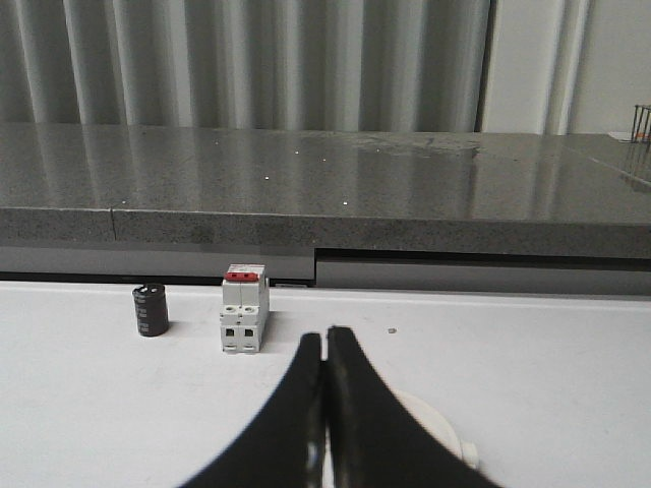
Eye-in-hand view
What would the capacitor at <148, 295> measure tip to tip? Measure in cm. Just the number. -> 5.2
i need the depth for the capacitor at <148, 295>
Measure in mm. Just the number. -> 483
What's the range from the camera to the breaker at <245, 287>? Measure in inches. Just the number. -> 18.4
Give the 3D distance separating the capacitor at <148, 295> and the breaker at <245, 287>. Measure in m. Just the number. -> 0.098
